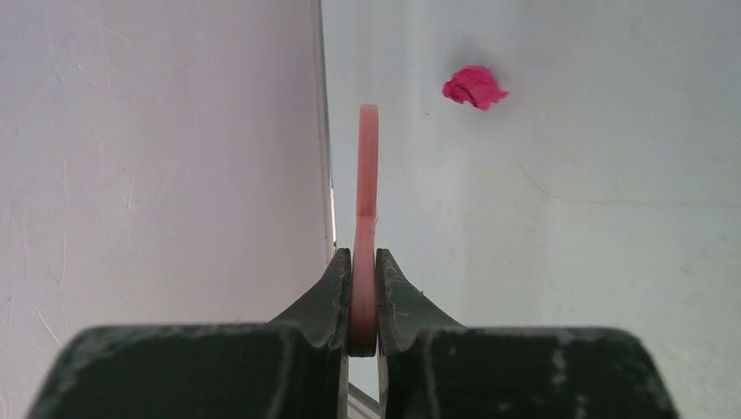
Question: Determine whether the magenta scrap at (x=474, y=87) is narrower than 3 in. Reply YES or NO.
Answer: YES

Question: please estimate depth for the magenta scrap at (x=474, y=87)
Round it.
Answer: I'd estimate 28 cm.

